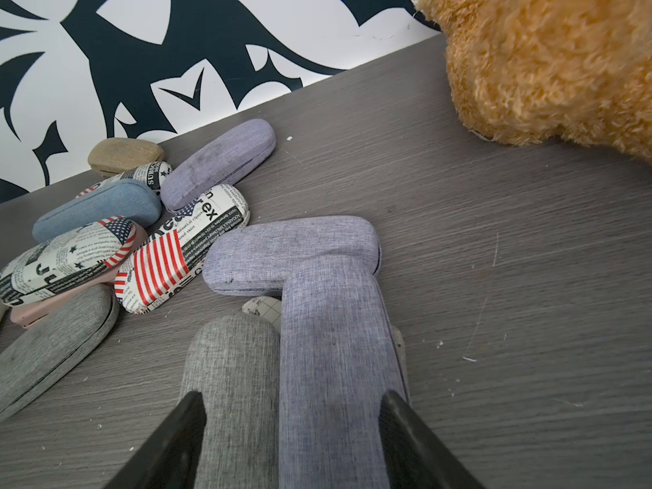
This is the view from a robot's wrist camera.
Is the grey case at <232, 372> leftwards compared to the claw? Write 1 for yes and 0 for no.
1
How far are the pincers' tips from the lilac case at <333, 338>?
5.3 centimetres
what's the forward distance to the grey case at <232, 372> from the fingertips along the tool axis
4.2 centimetres
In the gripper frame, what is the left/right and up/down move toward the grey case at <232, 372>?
left by 3.5 centimetres / down by 3.5 centimetres
